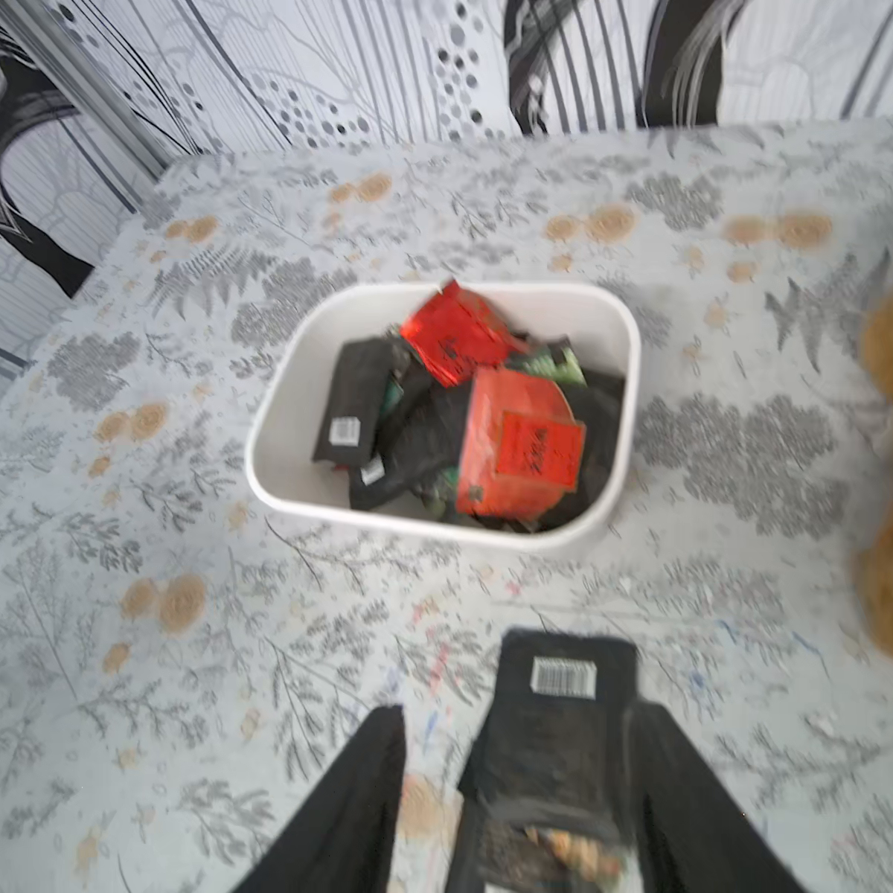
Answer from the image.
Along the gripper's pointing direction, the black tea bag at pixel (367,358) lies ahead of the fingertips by 27.7 centimetres.
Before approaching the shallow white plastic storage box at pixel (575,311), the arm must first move 3.6 centimetres right and 1.6 centimetres up.
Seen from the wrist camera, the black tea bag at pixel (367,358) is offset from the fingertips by 10.7 centimetres left.
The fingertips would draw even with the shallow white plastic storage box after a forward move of 26.6 centimetres.
